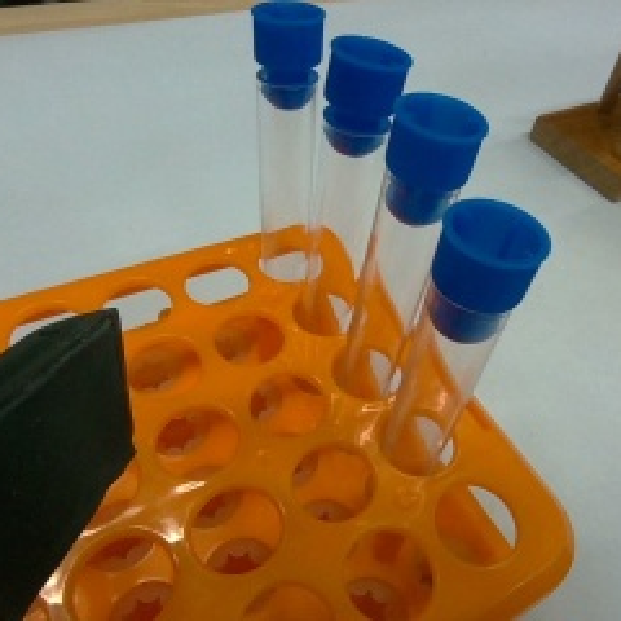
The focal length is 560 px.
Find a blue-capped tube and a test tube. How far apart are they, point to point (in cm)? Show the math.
Blue-capped tube: pixel (371, 63), depth ≈ 10.6 cm
Test tube: pixel (495, 241), depth ≈ 8.5 cm
Gap in the image plane ≈ 4.1 cm
Depth gap = 10.6 - 8.5 = 2.1 cm
Total distance = sqrt(gap in the image plane^2 + depth gap^2) = sqrt(4.1^2 + 2.1^2) = 4.6 cm
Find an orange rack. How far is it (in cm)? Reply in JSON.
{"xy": [262, 523], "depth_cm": 11.8}
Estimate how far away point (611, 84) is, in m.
0.319
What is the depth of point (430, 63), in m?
0.386
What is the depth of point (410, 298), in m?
0.120
